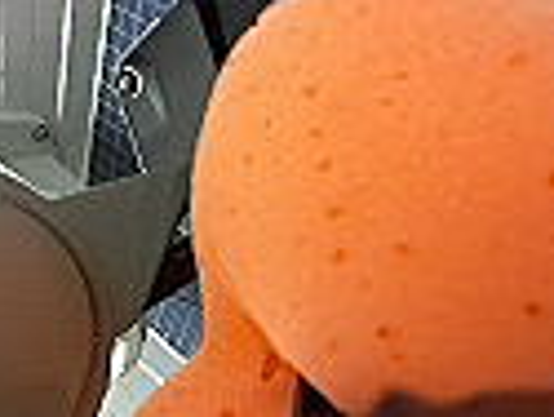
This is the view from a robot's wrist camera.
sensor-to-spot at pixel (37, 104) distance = 98.8 cm
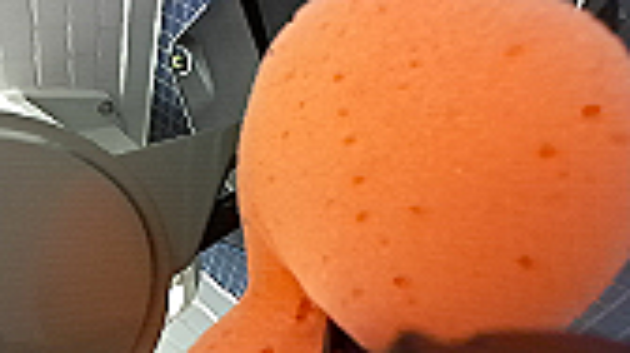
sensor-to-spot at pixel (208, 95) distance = 63.8 cm
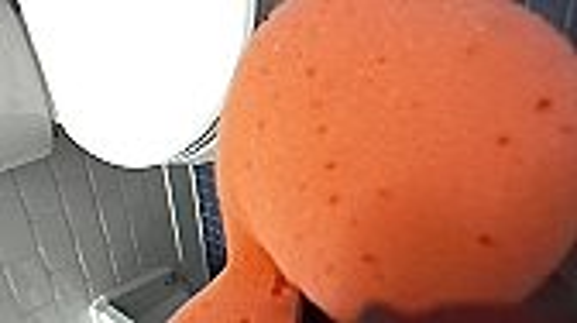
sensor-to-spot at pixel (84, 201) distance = 86.8 cm
